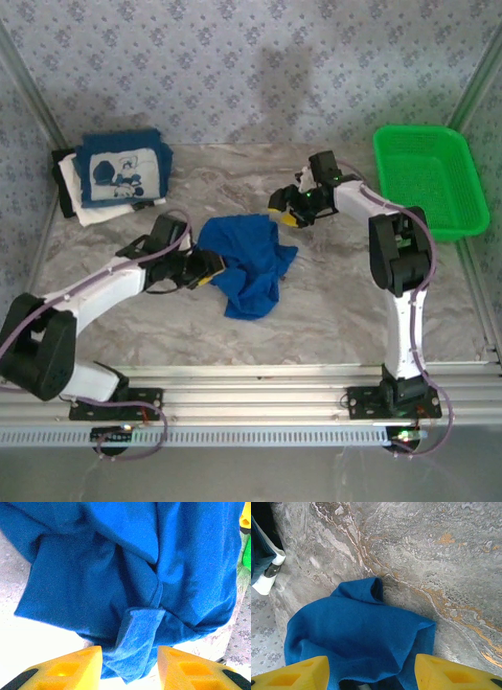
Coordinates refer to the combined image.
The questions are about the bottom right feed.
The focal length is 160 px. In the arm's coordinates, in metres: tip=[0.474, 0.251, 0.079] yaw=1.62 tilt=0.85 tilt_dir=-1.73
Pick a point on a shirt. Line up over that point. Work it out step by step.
Shirt: pixel (361, 634)
Going straight down, the gripper lands at: (412, 638)
Gap right in the picture ≈ -0.044 m
Gap up in the picture ≈ -0.009 m, ignoring height (the point only appears above the landing spot because of the viewpoint)
Picture right, in the arm's axes = (cos(yaw), sin(yaw)) = (cos(1.62), sin(1.62)) = (-0.049, 0.999)
Picture up, in the arm's axes = (-sin(yaw), cos(yaw)) = (-0.999, -0.049)
Move = gap right × picture right + gap up × picture up = -0.044 × (-0.049, 0.999) + (-0.009) × (-0.999, -0.049) = (0.011, -0.044) m
Goal = tip + move = (0.474, 0.251) + (0.011, -0.044) = (0.485, 0.207) m
Distance to move = √(0.011² + (-0.044)²) = 0.045 m
Lined up to begin with (within 0.02 m)? 0.045 ≥ 0.02, so no
